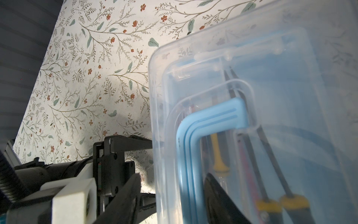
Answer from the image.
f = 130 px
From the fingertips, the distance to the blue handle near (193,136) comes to 3.6 cm.
